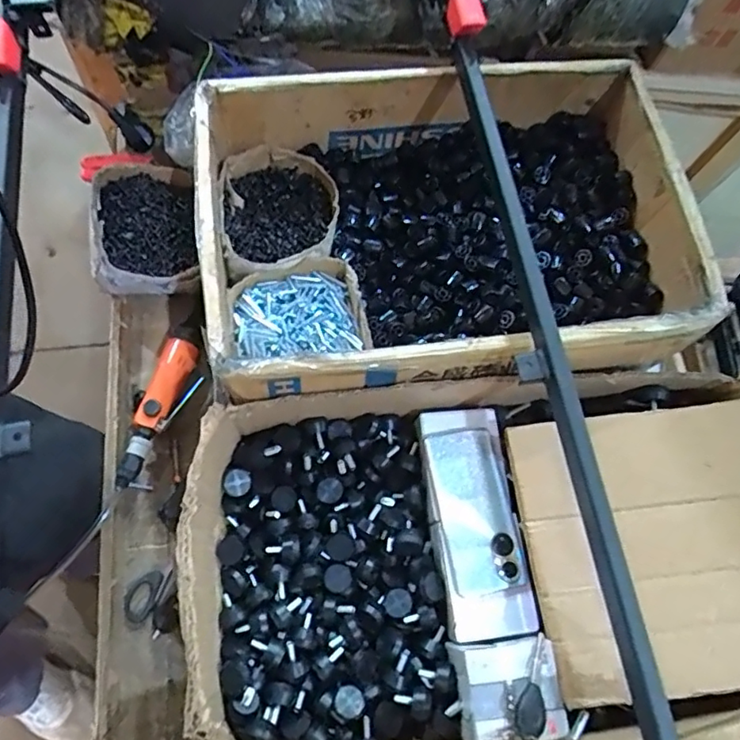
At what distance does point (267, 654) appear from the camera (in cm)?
54.3

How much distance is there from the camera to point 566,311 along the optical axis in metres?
0.667

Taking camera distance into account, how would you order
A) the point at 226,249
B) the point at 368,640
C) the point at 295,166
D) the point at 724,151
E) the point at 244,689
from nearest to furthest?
the point at 244,689 → the point at 368,640 → the point at 226,249 → the point at 295,166 → the point at 724,151

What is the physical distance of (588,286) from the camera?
68.0 centimetres

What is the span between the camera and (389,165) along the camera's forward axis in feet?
2.454

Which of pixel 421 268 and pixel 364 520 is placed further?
pixel 421 268

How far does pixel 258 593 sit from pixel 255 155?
494mm

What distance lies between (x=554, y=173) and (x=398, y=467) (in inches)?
16.38

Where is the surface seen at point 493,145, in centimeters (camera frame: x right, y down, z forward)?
(12.5, -22.7, 57.6)

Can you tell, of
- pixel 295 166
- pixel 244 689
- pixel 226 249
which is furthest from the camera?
pixel 295 166

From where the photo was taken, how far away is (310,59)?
75.1 cm

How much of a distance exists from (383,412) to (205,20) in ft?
1.719

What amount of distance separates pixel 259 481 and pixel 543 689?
12.77 inches

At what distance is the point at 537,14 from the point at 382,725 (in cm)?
86.6

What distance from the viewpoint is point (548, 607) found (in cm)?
53.7

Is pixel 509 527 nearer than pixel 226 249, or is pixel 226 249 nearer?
pixel 509 527

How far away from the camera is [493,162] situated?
574 millimetres

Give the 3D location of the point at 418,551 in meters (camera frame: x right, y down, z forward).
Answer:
(0.051, 0.190, 0.603)

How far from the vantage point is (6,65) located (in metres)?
0.549

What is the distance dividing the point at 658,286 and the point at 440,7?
406 millimetres

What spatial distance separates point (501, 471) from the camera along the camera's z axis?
0.605 meters

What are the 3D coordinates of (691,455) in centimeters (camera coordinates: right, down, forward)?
(31.6, 8.4, 56.9)
